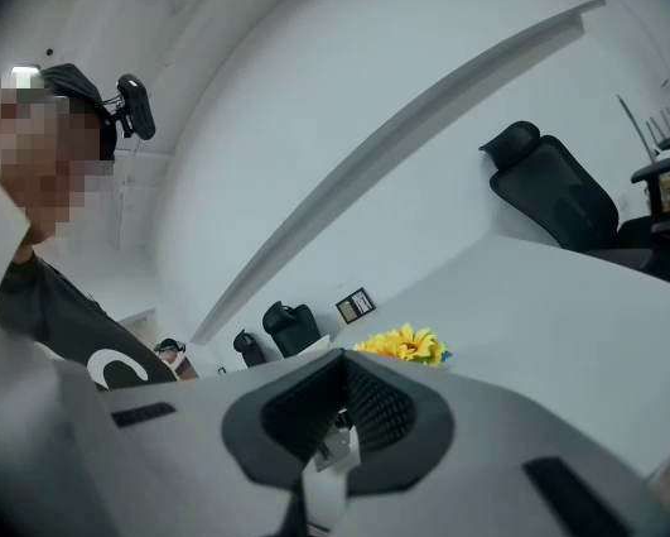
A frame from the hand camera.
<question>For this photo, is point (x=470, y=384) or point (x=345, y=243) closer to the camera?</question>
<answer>The nearer one is point (x=470, y=384).</answer>
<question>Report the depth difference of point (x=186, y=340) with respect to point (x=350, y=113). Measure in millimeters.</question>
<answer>Estimated 1335mm.</answer>
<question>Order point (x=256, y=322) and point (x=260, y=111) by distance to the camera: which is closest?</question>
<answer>Should be point (x=260, y=111).</answer>
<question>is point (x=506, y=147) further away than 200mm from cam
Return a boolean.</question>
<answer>true</answer>
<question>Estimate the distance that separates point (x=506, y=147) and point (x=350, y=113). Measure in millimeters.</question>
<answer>About 744mm apart.</answer>
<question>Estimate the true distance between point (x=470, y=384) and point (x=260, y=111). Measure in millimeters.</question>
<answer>Somewhere around 1471mm.</answer>
